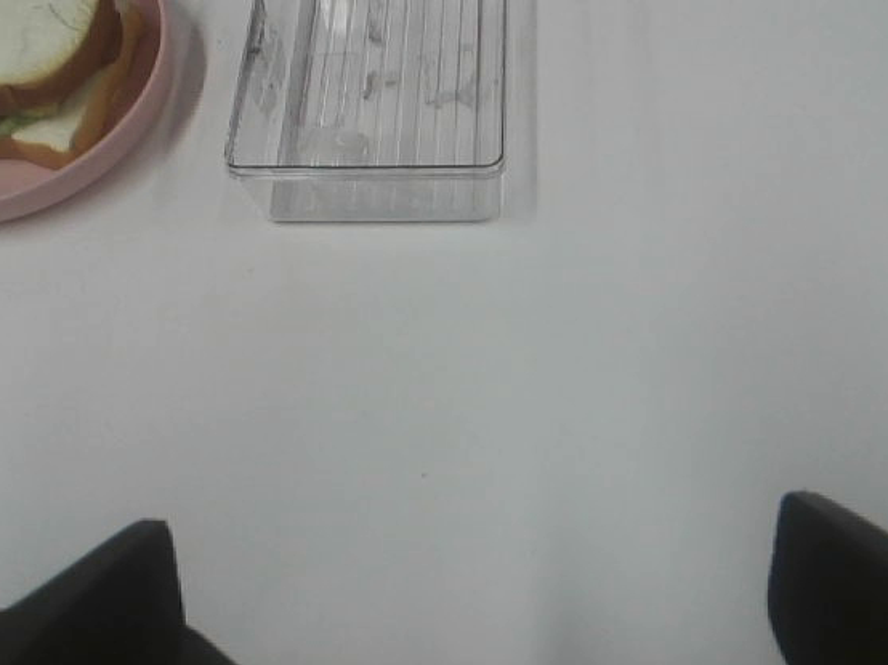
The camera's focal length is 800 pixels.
Operator: What's the spacing between the jaw tips and the plate at pixel (60,185)? Round it.
Robot: approximately 37 centimeters
